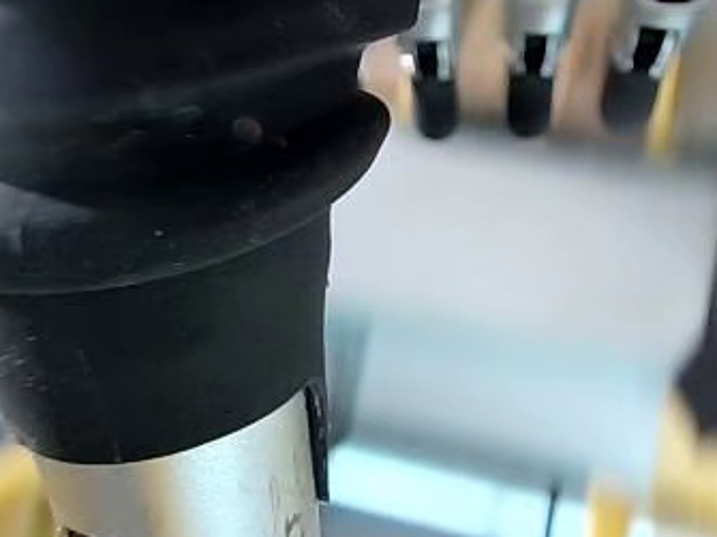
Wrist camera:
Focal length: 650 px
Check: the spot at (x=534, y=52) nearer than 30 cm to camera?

yep

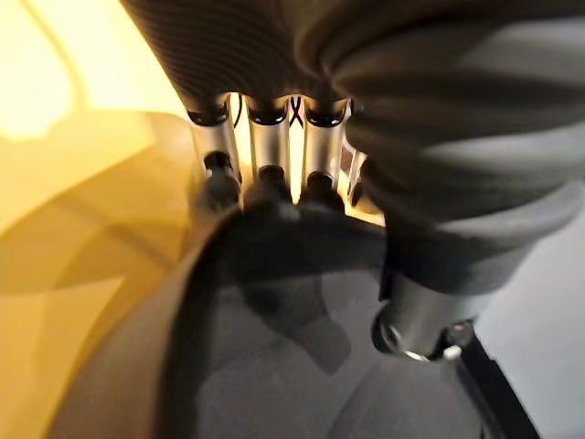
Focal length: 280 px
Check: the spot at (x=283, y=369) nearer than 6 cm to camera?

nope

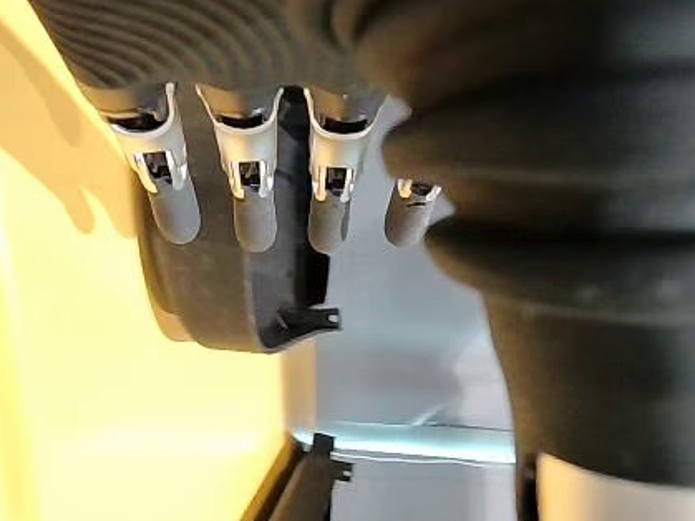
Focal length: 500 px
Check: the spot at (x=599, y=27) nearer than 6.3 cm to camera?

yep

